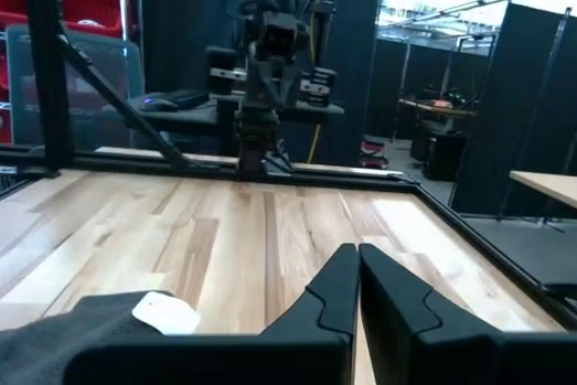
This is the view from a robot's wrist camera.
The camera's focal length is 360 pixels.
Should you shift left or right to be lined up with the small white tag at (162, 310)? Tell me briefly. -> Hmm, left.
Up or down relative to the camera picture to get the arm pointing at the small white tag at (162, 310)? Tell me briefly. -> Move down in the image.
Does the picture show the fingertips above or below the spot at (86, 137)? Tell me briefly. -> In the picture, the fingertips are below the spot at (86, 137).
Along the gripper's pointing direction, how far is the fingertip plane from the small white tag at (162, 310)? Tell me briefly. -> About 131 millimeters along the axis.
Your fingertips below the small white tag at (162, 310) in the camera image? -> No.
